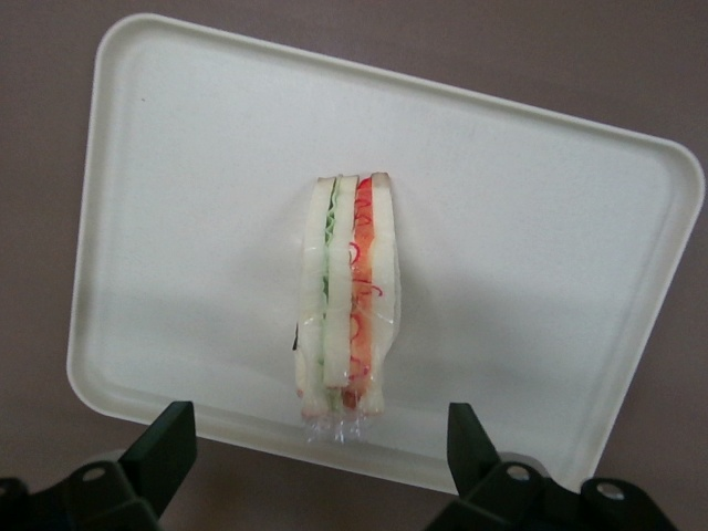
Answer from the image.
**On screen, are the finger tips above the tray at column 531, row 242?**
No.

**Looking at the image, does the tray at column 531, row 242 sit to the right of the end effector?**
Yes.

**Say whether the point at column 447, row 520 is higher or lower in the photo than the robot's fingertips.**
Lower.

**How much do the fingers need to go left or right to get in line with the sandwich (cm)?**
Right by 0.7 cm.

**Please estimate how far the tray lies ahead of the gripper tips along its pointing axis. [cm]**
About 12.2 cm.

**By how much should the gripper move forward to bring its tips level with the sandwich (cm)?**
About 6.3 cm.

